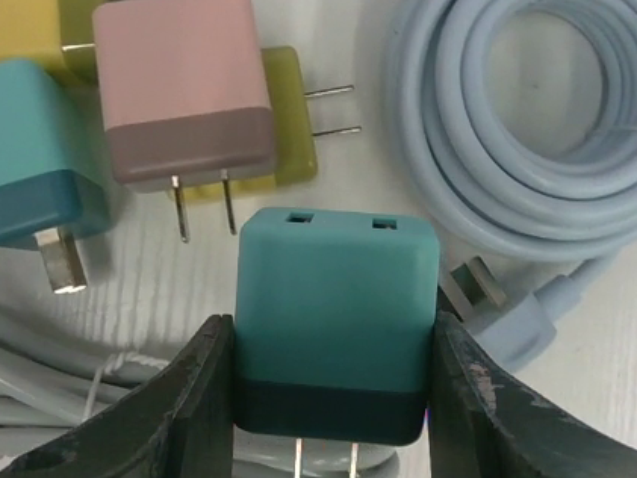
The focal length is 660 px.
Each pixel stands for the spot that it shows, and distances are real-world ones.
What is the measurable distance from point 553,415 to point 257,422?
0.204 ft

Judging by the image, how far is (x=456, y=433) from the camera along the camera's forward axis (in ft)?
0.337

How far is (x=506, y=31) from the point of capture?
0.735 ft

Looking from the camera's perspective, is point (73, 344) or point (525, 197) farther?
point (73, 344)

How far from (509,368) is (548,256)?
0.118 feet

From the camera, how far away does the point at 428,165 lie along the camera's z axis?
0.624ft

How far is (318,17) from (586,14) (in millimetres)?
86

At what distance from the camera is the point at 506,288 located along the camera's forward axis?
0.720 feet

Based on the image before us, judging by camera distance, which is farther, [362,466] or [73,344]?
[73,344]

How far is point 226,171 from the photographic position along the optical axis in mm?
167

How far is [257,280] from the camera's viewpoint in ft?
0.418

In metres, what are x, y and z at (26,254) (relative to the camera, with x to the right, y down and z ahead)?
(-0.091, 0.005, 0.207)

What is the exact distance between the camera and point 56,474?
6.7cm

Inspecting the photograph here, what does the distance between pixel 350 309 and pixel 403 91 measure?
8.5 centimetres

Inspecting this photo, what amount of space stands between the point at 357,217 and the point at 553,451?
0.233 ft

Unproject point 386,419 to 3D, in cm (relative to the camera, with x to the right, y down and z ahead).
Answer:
(1.4, 3.6, 12.8)

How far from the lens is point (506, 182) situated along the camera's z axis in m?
0.181

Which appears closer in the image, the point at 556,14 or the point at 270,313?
the point at 270,313

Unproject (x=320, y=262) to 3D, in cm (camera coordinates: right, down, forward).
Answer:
(0.0, 0.5, 12.6)

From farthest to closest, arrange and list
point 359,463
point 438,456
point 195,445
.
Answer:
1. point 359,463
2. point 438,456
3. point 195,445

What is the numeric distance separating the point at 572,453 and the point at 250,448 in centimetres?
11.9

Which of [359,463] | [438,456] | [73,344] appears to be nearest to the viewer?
[438,456]

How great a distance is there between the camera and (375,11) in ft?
0.720
